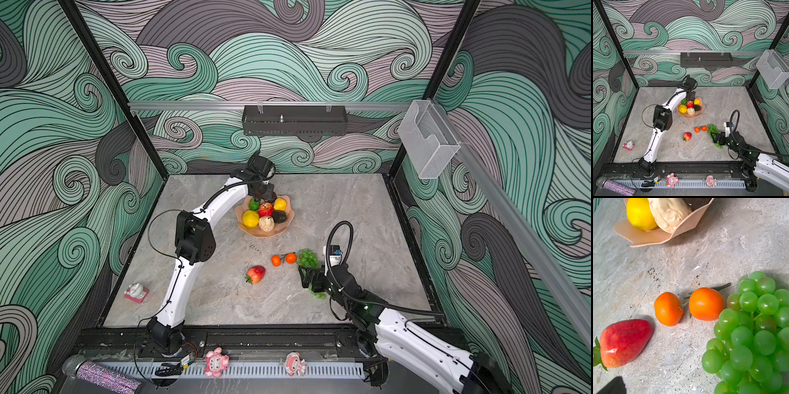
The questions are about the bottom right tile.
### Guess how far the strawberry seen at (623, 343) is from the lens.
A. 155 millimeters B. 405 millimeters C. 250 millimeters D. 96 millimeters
C.

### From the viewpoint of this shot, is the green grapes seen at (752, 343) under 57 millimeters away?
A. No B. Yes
A.

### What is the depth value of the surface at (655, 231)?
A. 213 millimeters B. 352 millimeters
B.

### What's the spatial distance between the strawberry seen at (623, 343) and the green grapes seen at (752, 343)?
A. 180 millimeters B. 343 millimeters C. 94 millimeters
A.

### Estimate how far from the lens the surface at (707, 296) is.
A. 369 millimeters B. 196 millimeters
B.

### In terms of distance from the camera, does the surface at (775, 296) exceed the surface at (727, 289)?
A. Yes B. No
B.

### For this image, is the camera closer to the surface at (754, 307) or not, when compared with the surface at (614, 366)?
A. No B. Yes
B.

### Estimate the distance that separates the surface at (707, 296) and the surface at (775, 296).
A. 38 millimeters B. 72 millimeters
B.

